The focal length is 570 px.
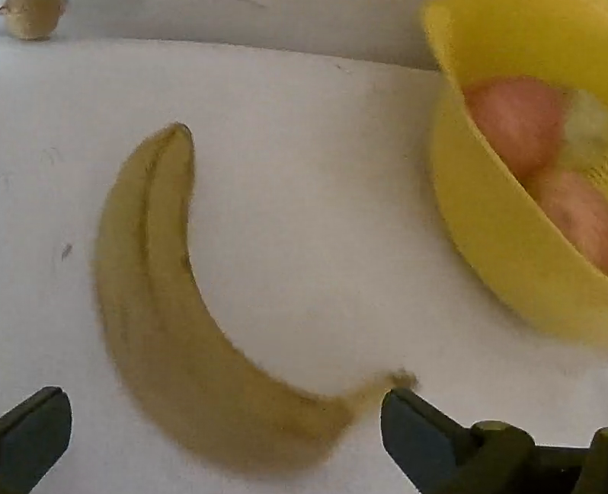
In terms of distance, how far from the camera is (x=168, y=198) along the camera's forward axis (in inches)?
7.97

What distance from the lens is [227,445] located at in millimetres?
174

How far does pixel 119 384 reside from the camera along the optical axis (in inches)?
7.44

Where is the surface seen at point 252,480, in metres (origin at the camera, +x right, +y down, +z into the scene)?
(-0.017, 0.082, 0.189)

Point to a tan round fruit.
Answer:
(32, 11)

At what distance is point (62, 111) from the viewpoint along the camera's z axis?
0.774ft

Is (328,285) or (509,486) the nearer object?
(509,486)

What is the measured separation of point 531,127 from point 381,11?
0.381 ft

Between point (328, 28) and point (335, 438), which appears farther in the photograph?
point (328, 28)

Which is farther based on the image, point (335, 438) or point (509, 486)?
point (335, 438)

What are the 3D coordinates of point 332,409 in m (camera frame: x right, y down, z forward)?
(0.011, 0.056, 0.191)

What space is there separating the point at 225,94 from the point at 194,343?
5.66 inches

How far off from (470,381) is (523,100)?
0.431 ft

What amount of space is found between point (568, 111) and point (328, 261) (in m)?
0.161

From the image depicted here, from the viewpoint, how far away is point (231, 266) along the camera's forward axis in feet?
0.751

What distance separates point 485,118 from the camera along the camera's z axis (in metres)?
0.248

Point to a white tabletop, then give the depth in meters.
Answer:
(296,132), 0.277 meters

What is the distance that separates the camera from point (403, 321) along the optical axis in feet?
0.806

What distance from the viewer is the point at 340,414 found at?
0.628 ft

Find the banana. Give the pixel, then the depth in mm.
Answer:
[166, 299], 181 mm
